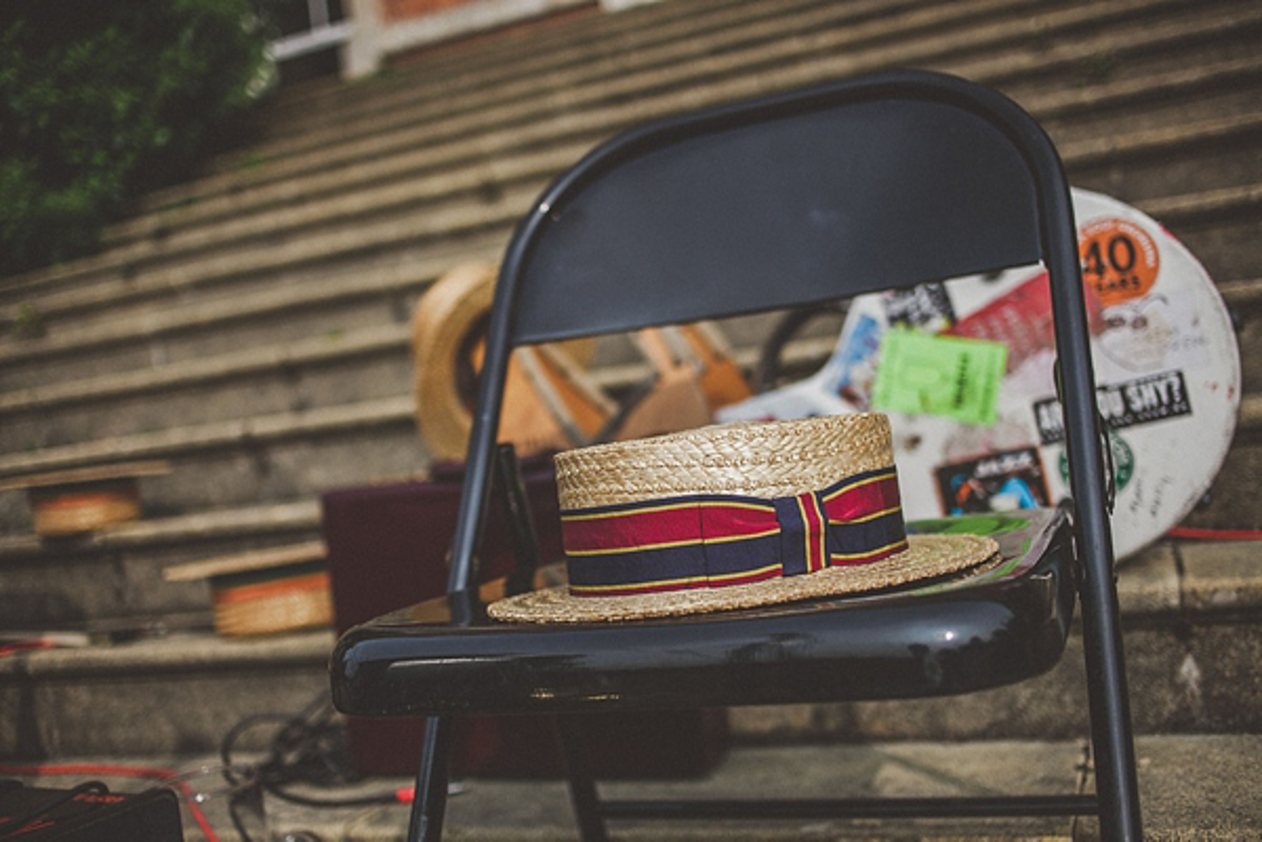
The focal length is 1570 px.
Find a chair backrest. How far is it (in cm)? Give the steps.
Pixel: (791, 230)
Opposite edges: (501, 281), (1063, 186)
Size in pixels = √((1063 - 501)² + (281 - 186)²) = 570 px
True size ≈ 42.2 cm
Distance from the camera = focal length · true size / size in pixels = 1570 · 42.2 / 570 = 116.2 cm
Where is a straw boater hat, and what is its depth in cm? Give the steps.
Pixel: (737, 523)
Opposite edges: (493, 607), (989, 539)
Size in pixels = √((989 - 493)² + (607 - 539)²) = 501 px
True size ≈ 29.7 cm
Distance from the camera = focal length · true size / size in pixels = 1570 · 29.7 / 501 = 93.1 cm
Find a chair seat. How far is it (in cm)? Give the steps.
Pixel: (728, 643)
Opposite edges: (337, 680), (1069, 611)
Size in pixels = √((1069 - 337)² + (680 - 611)²) = 735 px
True size ≈ 39.1 cm
Distance from the camera = focal length · true size / size in pixels = 1570 · 39.1 / 735 = 83.5 cm
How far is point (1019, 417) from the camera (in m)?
1.575
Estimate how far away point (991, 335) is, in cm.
160.7
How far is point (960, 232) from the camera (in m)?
1.084
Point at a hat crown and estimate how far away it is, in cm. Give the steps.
Pixel: (728, 459)
Opposite edges: (560, 480), (888, 443)
Size in pixels = √((888 - 560)² + (480 - 443)²) = 330 px
True size ≈ 19.6 cm
Distance from the camera = focal length · true size / size in pixels = 1570 · 19.6 / 330 = 93.2 cm
